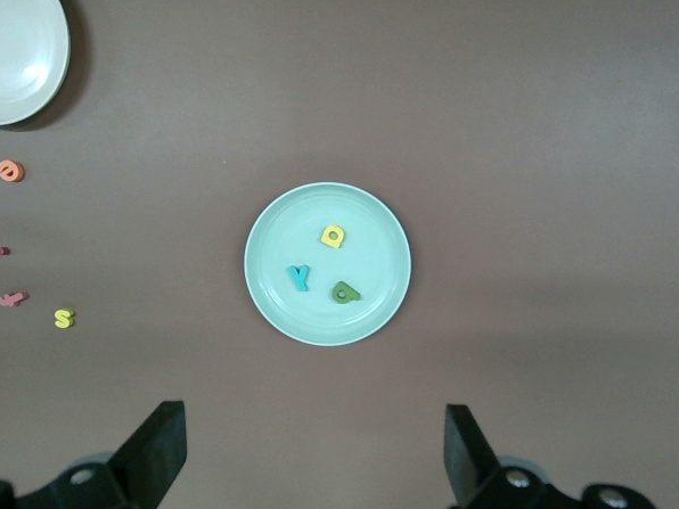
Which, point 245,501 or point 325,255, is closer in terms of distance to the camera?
point 325,255

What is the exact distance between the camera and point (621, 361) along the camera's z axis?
0.553m

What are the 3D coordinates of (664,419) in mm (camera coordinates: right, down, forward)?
(425, 216, 562)

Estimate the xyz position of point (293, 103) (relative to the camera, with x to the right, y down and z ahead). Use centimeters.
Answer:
(-5.5, -18.0, 52.3)

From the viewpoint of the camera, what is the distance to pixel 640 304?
54.0 cm

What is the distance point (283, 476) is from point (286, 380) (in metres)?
0.142

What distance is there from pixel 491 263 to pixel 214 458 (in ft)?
1.489

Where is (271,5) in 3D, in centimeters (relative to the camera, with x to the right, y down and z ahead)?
(-7.8, -28.8, 50.6)

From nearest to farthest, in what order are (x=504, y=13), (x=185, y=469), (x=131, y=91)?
1. (x=504, y=13)
2. (x=131, y=91)
3. (x=185, y=469)

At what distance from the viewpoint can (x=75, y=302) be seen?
57.9cm

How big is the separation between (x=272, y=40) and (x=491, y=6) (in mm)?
254

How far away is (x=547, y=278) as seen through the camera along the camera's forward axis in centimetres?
54.1

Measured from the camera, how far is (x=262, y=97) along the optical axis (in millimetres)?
523

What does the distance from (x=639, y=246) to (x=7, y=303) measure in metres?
0.802

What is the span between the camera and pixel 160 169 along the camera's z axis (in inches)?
21.41

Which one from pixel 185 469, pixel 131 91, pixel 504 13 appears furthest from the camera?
pixel 185 469

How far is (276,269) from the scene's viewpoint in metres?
0.548

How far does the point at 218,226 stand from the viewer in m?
0.552

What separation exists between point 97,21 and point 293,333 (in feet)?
1.437

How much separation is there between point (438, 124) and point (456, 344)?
27.4cm

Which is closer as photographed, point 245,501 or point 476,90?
point 476,90

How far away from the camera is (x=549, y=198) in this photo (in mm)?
525

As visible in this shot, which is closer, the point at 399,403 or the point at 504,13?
the point at 504,13
